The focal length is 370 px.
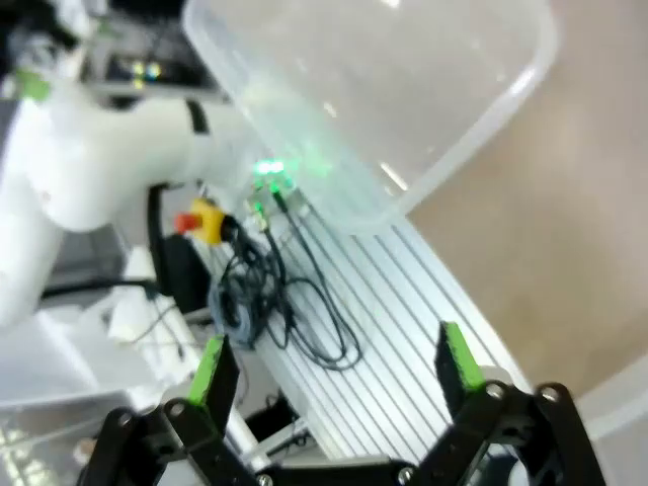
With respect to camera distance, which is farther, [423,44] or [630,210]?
[423,44]

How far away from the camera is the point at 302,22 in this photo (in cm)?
38.2

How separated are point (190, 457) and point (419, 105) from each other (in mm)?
308

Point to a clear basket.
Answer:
(405, 91)

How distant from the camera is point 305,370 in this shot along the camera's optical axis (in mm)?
449

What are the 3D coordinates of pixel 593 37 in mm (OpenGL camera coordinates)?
(214, 171, -205)

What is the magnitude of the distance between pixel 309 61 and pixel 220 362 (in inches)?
14.25

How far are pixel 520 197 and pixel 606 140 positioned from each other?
0.089 metres

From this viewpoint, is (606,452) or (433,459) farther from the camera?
(606,452)

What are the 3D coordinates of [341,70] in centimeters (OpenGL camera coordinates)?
(1.3, 18.7, -35.3)

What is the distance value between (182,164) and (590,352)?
458 mm

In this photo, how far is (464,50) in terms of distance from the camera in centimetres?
26.5

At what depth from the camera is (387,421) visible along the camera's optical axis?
0.377 metres

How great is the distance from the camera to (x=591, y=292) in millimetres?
238

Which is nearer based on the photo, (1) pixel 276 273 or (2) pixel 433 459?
(2) pixel 433 459

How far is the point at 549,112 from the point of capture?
9.59 inches

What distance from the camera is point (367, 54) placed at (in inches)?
13.02

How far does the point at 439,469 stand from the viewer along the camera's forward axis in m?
0.068
